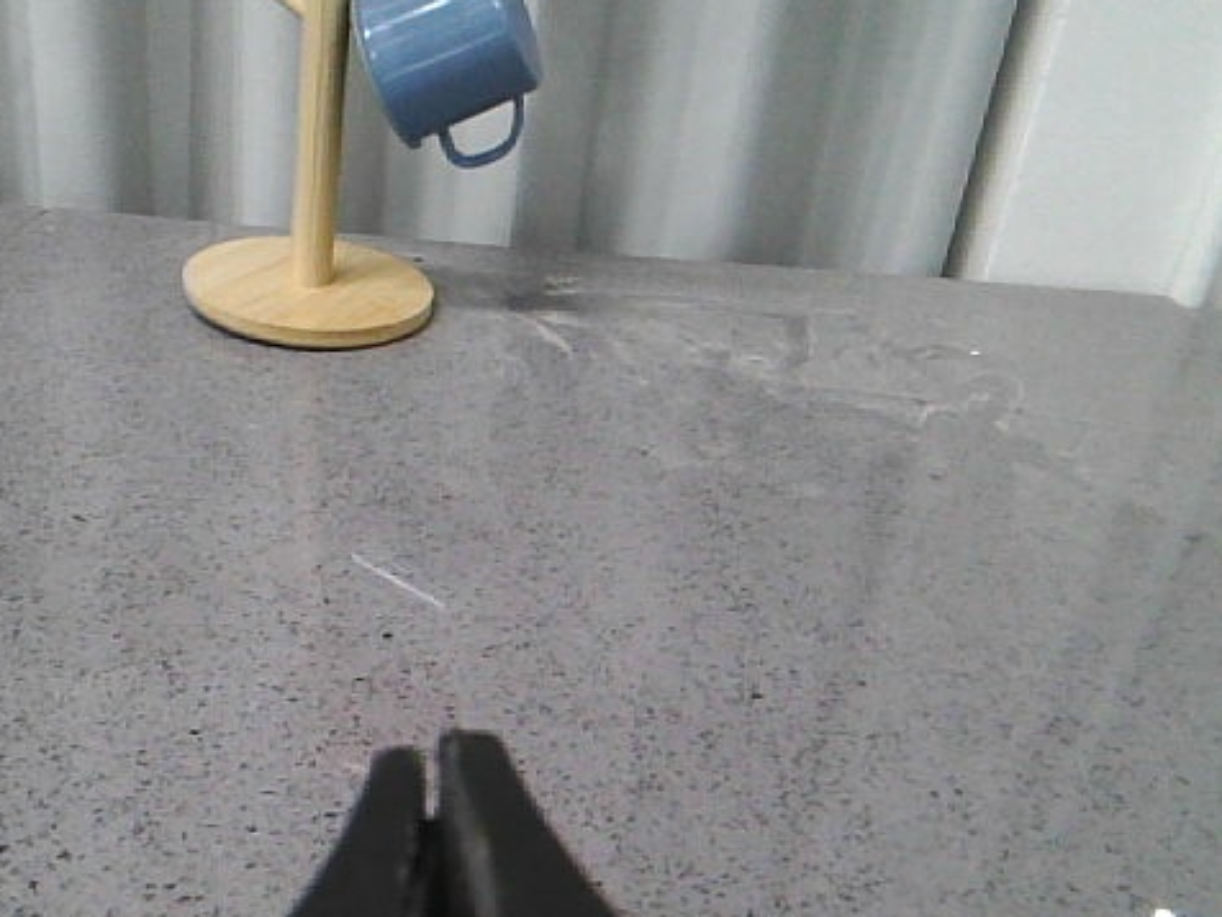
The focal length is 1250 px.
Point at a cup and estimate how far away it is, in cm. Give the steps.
Position in the image: (447, 37)
Edge pixels: (378, 95), (532, 36)
Size in the image = sqrt((532 - 378)^2 + (95 - 36)^2) = 165 px
True size: about 7.3 cm
Depth = focal length * true size / size in the image = 1250 * 7.3 / 165 = 55.3 cm
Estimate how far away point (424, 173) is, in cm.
75.7
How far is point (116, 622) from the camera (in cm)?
38.1
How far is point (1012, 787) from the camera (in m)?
0.345
